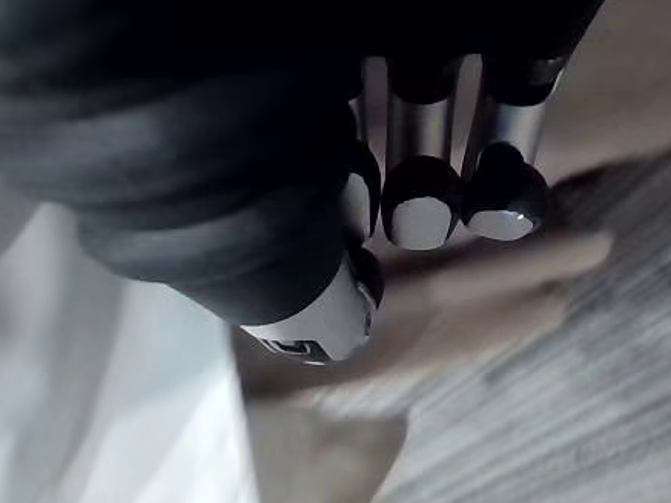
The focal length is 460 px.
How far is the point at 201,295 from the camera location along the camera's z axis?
0.240 ft

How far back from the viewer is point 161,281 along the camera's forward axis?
2.67 inches

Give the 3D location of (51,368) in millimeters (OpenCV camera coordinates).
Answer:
(-57, 24, 96)

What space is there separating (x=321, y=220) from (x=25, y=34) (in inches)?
1.62

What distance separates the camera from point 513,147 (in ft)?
0.402

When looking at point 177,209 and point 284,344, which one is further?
point 284,344

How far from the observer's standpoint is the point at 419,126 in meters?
0.120

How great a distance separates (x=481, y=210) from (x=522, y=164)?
1.8 cm

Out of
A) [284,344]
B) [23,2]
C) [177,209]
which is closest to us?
[23,2]

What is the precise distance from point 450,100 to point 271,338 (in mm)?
75

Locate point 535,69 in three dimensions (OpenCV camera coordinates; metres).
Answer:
(0.045, -0.041, 0.104)

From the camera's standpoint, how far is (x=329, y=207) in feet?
0.236

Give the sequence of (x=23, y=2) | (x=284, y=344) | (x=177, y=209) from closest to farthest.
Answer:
(x=23, y=2)
(x=177, y=209)
(x=284, y=344)

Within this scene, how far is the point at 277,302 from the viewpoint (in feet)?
0.263

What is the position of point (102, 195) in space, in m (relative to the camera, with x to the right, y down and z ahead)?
(-0.027, -0.007, 0.056)

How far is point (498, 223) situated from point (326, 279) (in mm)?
52

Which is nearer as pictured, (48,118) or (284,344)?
(48,118)

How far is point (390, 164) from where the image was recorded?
13.3 centimetres

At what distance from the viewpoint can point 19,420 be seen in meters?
0.094

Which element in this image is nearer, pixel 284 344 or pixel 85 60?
pixel 85 60

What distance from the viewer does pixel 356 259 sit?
10.2 cm

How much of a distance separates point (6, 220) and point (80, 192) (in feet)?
0.146
